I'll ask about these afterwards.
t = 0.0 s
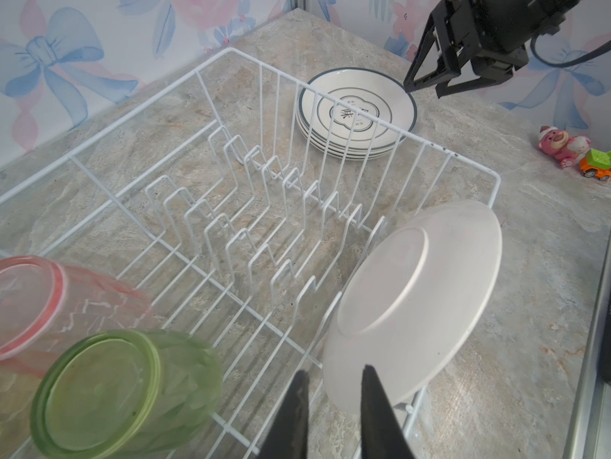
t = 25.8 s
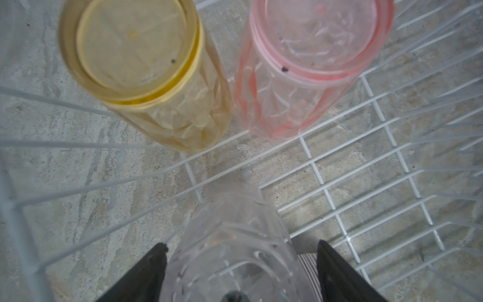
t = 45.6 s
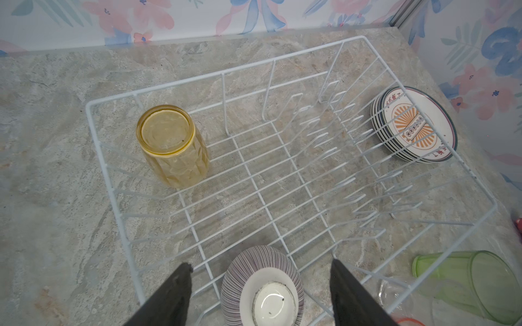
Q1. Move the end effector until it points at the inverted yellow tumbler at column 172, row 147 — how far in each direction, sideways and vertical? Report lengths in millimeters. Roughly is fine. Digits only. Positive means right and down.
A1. -93, -14

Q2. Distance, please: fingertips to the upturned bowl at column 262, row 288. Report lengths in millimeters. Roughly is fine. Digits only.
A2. 130

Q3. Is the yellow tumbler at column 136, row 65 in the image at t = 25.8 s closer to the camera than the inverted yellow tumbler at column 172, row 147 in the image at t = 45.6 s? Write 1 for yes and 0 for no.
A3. 1

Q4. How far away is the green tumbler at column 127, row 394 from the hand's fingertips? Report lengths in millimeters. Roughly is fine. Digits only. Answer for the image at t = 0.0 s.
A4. 131

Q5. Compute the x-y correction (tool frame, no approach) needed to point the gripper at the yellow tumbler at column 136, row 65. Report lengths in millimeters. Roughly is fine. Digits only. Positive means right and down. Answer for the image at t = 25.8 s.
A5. -44, -87

